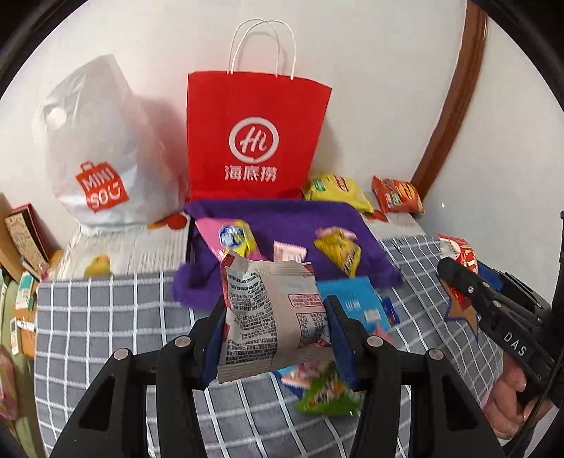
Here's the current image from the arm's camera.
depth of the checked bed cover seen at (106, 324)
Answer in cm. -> approx. 21.7 cm
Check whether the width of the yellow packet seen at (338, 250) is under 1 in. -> no
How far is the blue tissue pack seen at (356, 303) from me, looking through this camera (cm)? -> approx. 25.3 cm
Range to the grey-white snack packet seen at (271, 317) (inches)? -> approx. 3.9 in
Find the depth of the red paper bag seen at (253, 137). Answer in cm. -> approx. 32.9 cm
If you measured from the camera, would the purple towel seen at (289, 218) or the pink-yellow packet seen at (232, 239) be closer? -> the pink-yellow packet
